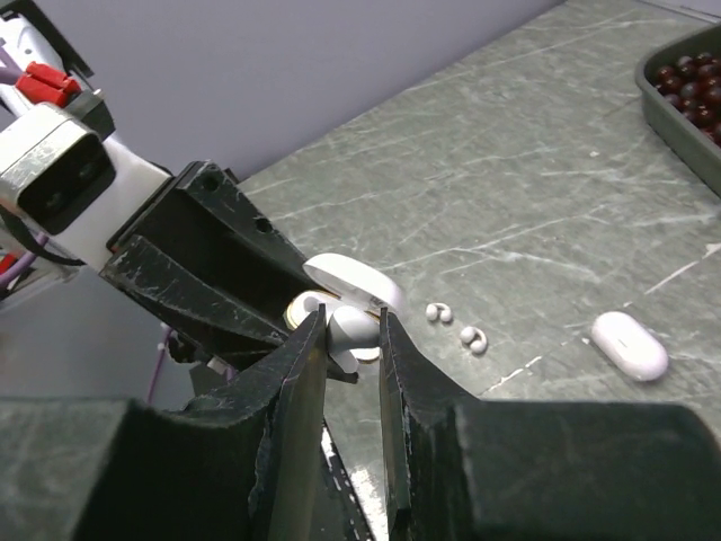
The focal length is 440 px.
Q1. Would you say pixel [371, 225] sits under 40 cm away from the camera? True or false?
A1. false

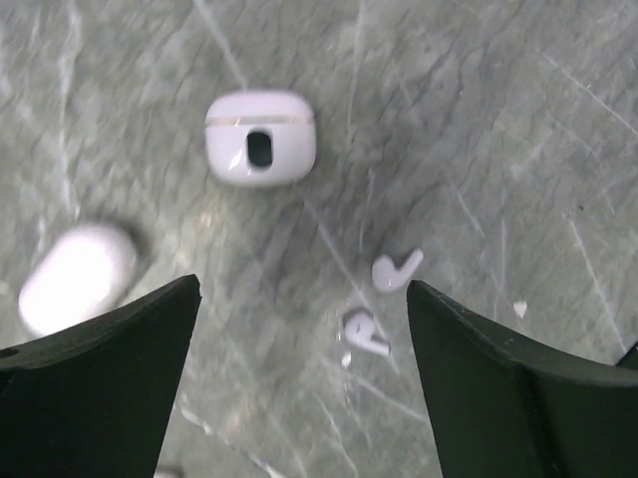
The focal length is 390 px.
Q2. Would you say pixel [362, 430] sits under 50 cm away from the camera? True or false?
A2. true

